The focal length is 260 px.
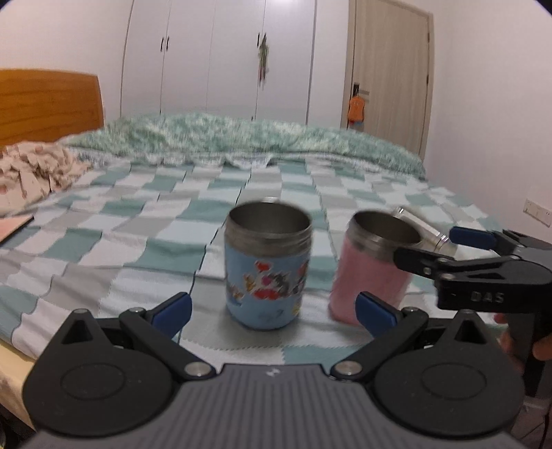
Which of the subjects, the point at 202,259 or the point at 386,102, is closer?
the point at 202,259

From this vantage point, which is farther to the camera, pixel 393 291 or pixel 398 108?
pixel 398 108

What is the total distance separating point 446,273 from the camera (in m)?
0.134

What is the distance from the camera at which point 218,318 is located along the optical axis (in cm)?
26.0

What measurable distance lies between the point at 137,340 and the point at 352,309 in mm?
221

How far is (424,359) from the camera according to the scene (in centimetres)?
5.6

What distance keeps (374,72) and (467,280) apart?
2.418 metres

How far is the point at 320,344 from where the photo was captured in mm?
236

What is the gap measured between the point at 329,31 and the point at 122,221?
2.267m

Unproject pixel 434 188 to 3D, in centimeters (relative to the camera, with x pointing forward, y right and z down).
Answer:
(89.8, 64.9, -17.2)

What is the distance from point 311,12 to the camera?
163.8cm

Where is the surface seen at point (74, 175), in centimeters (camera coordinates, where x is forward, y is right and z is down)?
(72.1, -73.7, -20.1)

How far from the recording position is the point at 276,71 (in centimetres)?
188.6

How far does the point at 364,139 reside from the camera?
3.628 ft

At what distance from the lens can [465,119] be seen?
1.590 meters

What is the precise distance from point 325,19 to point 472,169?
1780mm

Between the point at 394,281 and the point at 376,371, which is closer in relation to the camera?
the point at 376,371

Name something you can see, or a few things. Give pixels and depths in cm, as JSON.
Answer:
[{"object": "blue cartoon cup", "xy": [267, 264], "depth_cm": 20.9}]
